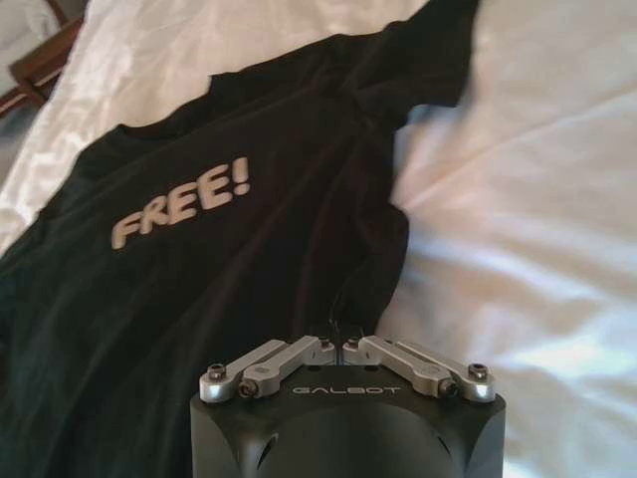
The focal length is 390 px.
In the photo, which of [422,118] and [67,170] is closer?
[422,118]

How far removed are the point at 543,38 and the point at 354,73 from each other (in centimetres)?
17.4

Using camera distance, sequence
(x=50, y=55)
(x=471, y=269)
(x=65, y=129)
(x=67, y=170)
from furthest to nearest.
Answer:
(x=50, y=55)
(x=65, y=129)
(x=67, y=170)
(x=471, y=269)

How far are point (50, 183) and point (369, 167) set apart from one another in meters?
0.561

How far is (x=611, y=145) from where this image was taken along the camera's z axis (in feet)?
0.833

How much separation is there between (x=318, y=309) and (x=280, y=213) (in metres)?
0.109

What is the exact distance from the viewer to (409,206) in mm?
305

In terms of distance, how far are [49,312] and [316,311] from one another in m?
0.316

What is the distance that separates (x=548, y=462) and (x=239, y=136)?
1.318ft

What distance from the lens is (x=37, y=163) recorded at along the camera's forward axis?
700mm

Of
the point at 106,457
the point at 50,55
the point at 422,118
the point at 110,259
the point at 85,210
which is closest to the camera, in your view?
the point at 106,457

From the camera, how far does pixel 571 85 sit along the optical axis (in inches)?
11.30

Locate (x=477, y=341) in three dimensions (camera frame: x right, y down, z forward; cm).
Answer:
(9.8, 6.0, 23.5)

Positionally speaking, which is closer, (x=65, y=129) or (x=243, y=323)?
(x=243, y=323)

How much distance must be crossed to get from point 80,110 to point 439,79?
27.60 inches

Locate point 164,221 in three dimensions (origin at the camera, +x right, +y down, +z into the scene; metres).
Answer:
(-0.162, -0.023, 0.421)

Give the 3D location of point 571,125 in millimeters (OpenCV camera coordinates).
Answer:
(181, -82, 272)

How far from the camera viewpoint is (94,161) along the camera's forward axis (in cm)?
54.6

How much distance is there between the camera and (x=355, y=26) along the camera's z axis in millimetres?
483

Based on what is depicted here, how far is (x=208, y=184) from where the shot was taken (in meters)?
0.428

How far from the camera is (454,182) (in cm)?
29.3

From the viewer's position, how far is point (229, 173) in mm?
425

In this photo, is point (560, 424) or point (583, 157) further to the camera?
point (583, 157)
